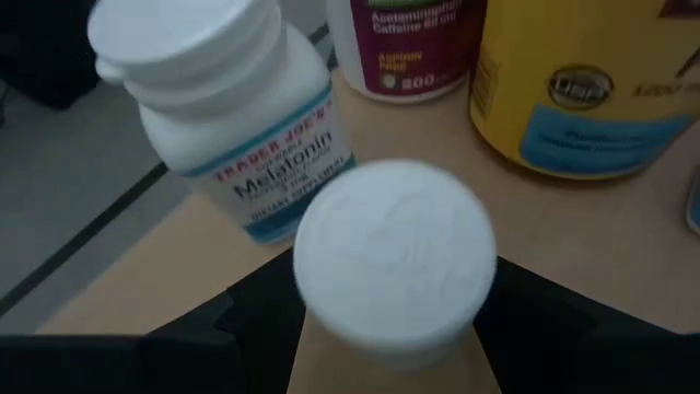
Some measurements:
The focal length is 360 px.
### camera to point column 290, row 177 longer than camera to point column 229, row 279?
No

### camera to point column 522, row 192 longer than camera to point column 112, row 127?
No

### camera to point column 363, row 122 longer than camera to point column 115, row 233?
No

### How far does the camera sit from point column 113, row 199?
134.1 centimetres

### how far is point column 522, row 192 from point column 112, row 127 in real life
181.0 centimetres

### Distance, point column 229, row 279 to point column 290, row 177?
5.1 centimetres

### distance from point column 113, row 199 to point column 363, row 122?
150.3 centimetres

